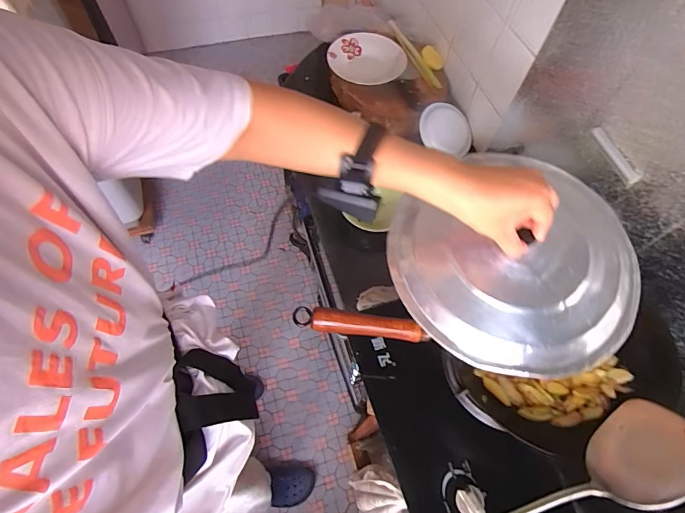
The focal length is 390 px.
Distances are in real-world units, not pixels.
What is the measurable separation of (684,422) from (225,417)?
0.445 m

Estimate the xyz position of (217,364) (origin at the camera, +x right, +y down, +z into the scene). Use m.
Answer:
(-0.148, 0.128, 0.468)

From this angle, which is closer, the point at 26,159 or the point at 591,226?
the point at 26,159

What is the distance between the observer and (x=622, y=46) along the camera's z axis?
0.598 metres

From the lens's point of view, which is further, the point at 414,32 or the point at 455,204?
the point at 414,32

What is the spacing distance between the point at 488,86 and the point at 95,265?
90.1 centimetres

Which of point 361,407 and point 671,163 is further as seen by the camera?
point 361,407

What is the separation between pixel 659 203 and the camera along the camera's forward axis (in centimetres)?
60.0

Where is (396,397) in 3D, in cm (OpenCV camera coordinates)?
(10.3, 26.8, 75.3)

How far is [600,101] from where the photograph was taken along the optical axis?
64.7 centimetres

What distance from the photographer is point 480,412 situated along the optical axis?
62.0 centimetres

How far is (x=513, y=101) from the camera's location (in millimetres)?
855

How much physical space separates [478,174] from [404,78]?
28.79 inches

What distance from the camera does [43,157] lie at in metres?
0.248

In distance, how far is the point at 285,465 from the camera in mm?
1286

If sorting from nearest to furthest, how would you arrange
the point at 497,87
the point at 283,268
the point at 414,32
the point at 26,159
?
the point at 26,159
the point at 497,87
the point at 414,32
the point at 283,268

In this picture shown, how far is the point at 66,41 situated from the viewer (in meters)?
0.249

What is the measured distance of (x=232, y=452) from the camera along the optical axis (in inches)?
17.18

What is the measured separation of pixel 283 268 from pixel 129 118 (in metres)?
1.340

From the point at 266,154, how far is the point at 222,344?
24.5cm

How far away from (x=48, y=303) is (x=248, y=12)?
2.375 meters

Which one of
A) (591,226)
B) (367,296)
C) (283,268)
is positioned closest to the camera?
(591,226)

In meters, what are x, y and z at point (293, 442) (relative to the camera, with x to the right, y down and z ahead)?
(-0.166, 0.627, 1.329)
